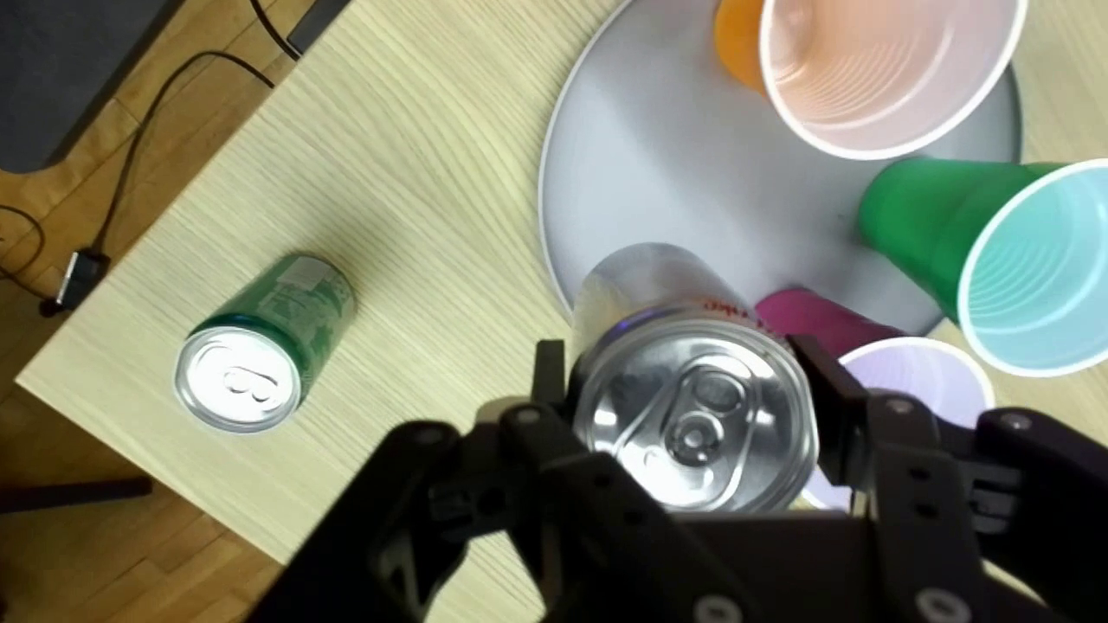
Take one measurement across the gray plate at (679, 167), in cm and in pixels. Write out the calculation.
True span: about 18.9 cm
Edge pixels: (544, 147), (878, 171)
Apparent span = sqrt((878 - 544)^2 + (171 - 147)^2) = 335 px
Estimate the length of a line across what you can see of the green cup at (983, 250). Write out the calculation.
True span: about 8.9 cm
Edge pixels: (983, 163), (983, 358)
Apparent span = 358 - 163 = 195 px
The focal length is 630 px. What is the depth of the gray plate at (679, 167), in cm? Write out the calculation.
Depth = focal length * true span / apparent span = 630 * 18.9 / 335 = 35.5 cm
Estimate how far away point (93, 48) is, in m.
0.308
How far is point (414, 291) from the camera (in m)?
0.379
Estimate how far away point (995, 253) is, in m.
0.329
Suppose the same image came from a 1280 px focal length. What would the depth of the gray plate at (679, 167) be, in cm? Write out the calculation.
Depth = focal length * true span / apparent span = 1280 * 18.9 / 335 = 72.2 cm
